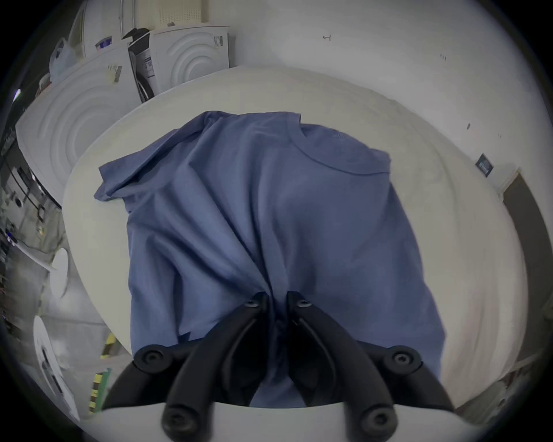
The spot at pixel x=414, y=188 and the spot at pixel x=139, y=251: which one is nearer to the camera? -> The spot at pixel x=139, y=251.
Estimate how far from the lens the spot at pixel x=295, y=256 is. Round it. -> 0.12m.
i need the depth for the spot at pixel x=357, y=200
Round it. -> 0.15m.
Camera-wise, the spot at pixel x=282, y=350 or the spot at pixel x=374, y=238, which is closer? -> The spot at pixel x=282, y=350.
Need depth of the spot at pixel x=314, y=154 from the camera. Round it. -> 0.18m.
